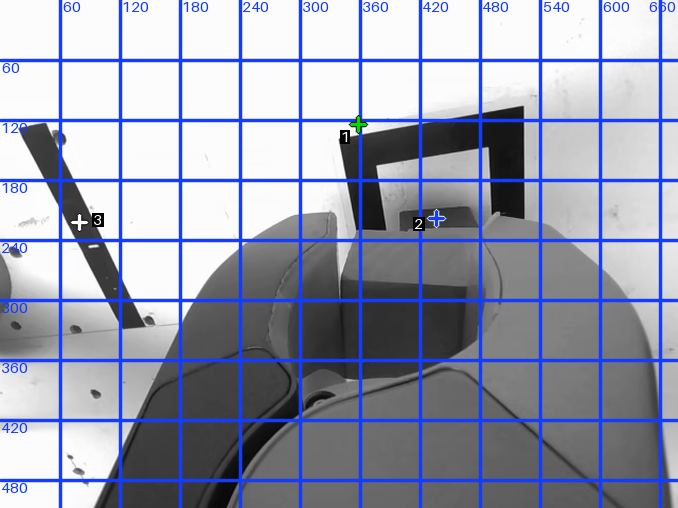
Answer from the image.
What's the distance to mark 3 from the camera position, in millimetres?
272 millimeters
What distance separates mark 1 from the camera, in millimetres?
225 millimeters
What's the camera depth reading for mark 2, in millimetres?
229 millimeters
